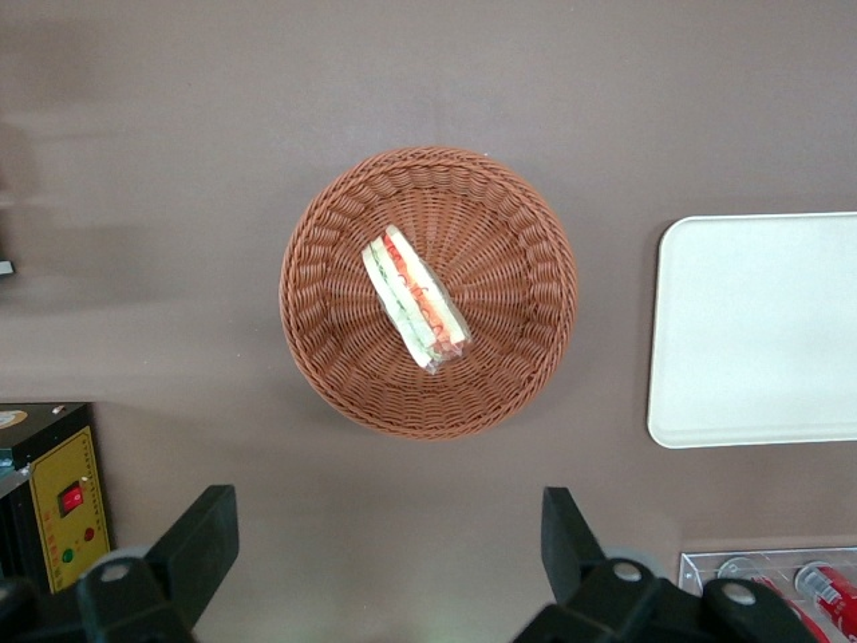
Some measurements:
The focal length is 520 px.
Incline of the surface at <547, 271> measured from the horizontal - 63 deg
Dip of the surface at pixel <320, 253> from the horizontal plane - 60 deg
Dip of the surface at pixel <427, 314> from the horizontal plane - 38 deg
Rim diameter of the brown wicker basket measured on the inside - 27.3 centimeters
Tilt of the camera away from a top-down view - 12 deg
